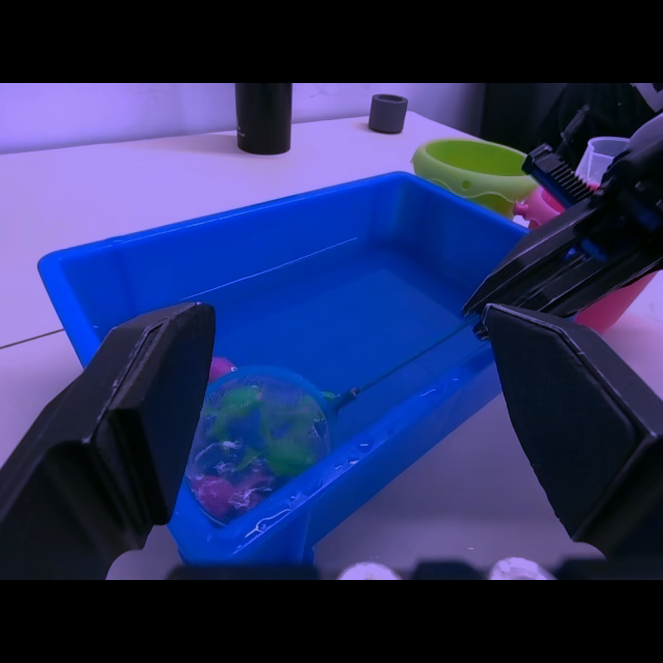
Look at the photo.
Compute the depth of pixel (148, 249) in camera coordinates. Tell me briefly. The camera sees pixel (148, 249) at a depth of 24.3 cm.
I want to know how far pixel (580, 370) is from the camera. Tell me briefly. Measured from the camera, pixel (580, 370) is 6.6 cm away.
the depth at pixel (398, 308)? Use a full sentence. Relative to the camera, pixel (398, 308) sits at a depth of 31.2 cm.
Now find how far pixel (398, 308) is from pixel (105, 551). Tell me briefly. Straight-line distance, pixel (105, 551) to pixel (398, 308): 27.1 cm.
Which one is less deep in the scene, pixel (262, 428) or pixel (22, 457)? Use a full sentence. Between pixel (262, 428) and pixel (22, 457), the one closer to the camera is pixel (22, 457).
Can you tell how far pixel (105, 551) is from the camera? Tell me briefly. The depth at pixel (105, 551) is 6.1 cm.
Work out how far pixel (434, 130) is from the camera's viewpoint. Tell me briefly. The camera's distance to pixel (434, 130) comes out to 78.5 cm.
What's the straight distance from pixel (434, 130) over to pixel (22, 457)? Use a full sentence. The real-world distance between pixel (434, 130) and pixel (22, 457) is approximately 87.2 cm.
